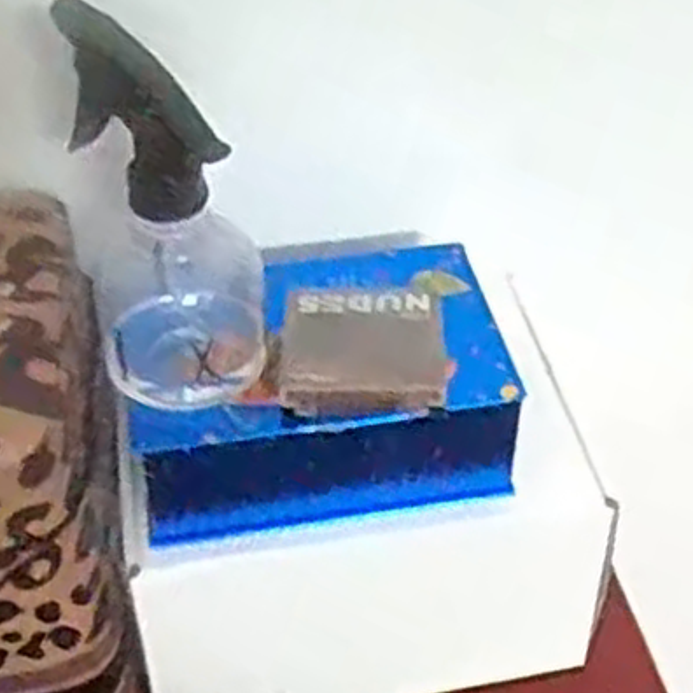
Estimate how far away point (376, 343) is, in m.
0.516
